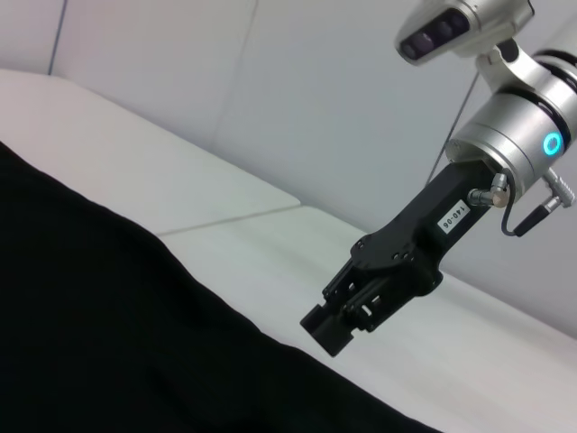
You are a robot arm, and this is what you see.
(1) Check whether the distance from the camera to the spot at (52,50) is below 70 inches.
Solution: yes
(2) how much further back is the spot at (341,243) compared to the spot at (171,218)
Tell me briefly.
Solution: My estimate is 6.0 inches.
(3) The spot at (551,266) vs the spot at (104,258), which is nearer the lens? Tell me briefly.
Solution: The spot at (104,258) is closest.
(4) Answer this for the image: the spot at (311,366) closer to the camera than the spot at (421,353)?
Solution: yes
(5) If you stretched a string from the spot at (311,366) straight to the spot at (341,243), how long would it be? Tell me briefly.
Solution: It comes to 14.4 inches.
